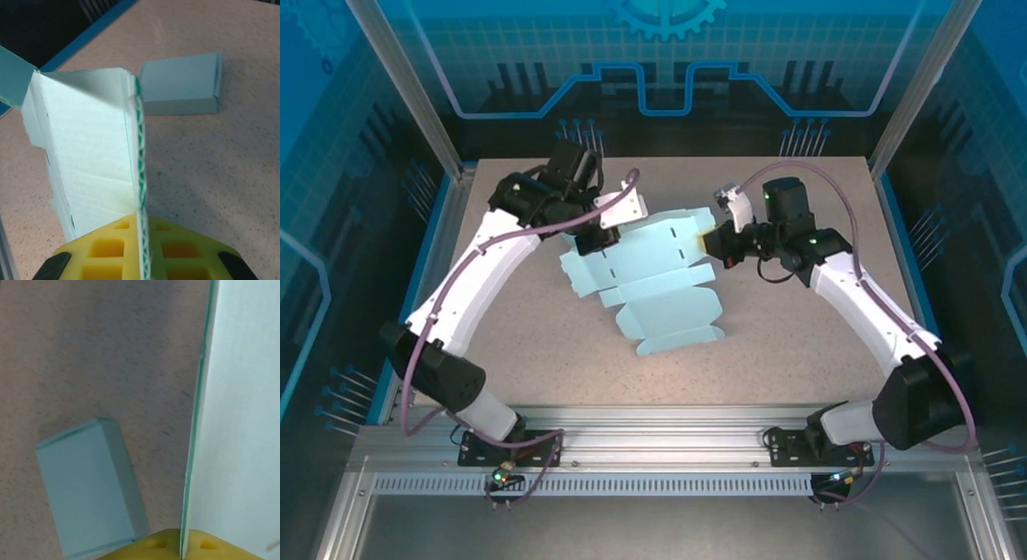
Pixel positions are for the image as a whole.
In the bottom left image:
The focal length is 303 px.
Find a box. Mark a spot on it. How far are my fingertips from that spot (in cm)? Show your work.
Where the fingertips would meet: pixel (182, 546), depth ~ 9.3 cm
Box: pixel (90, 486), depth ~ 36.3 cm
Ahead = object depth - fingertip depth = 36.3 - 9.3 = 27.0 cm
Right of the fingertips ~ -10.7 cm
Down from the fingertips ~ 2.7 cm
Straight-line distance = sqrt(ahead**2 + right**2 + down**2) = sqrt(27.0**2 + (-10.7)**2 + 2.7**2) = 29.2 cm
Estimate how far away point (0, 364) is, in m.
0.470
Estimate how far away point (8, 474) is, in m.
0.454
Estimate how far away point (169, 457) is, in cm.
37.9
